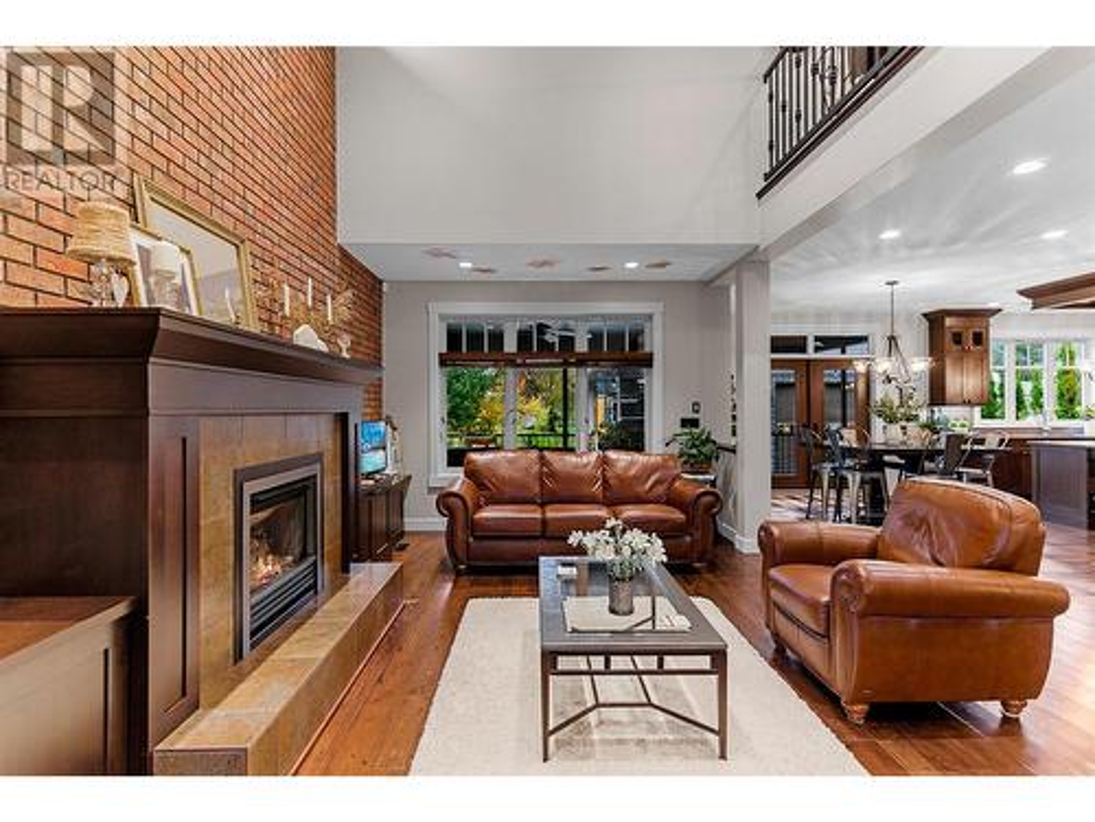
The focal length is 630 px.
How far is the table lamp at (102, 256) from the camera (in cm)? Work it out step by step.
Opposite edges: (100, 200), (100, 306)
Real size ≈ 34.5 cm
Apparent size = 306 - 200 = 106 px
Depth = focal length * real size / apparent size = 630 * 34.5 / 106 = 205.0 cm
